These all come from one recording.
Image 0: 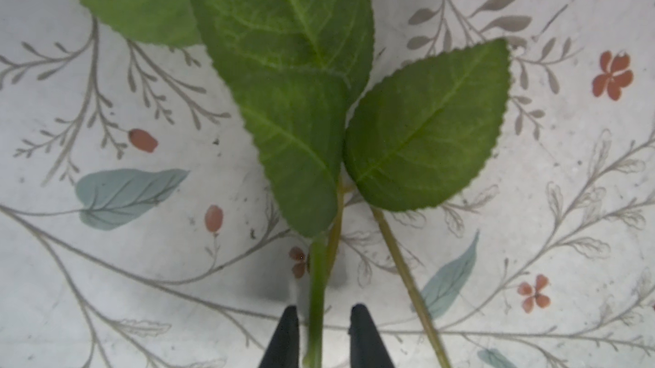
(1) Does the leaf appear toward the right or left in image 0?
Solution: left
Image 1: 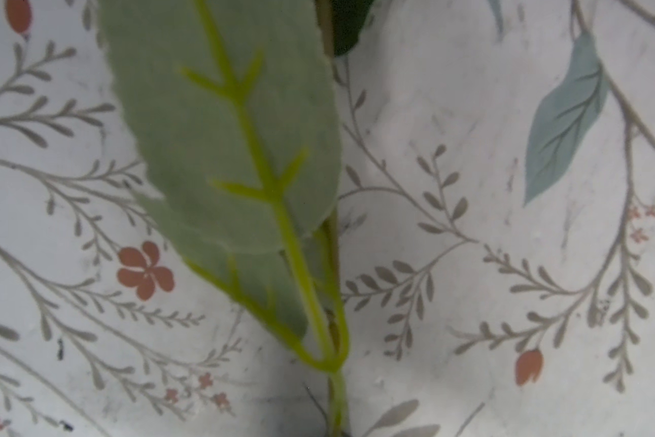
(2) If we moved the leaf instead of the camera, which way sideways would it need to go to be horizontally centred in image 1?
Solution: left
